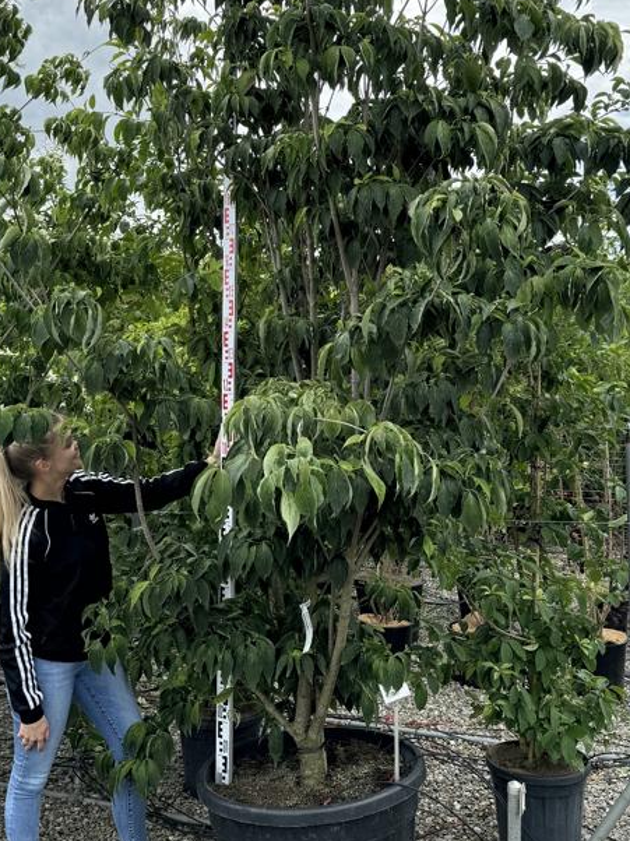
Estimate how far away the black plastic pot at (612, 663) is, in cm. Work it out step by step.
Endpoints: (611, 640), (611, 685)
True size: about 26.7 cm
Size in pixels = 685 - 640 = 45 px
Focal length: about 970 px
Depth = focal length * true size / size in pixels = 970 * 26.7 / 45 = 575.5 cm
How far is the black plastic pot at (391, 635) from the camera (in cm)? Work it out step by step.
Endpoints: (358, 618), (417, 632)
True size: about 39.3 cm
Size in pixels = sqrt((417 - 358)^2 + (632 - 618)^2) = 61 px
Depth = focal length * true size / size in pixels = 970 * 39.3 / 61 = 624.9 cm
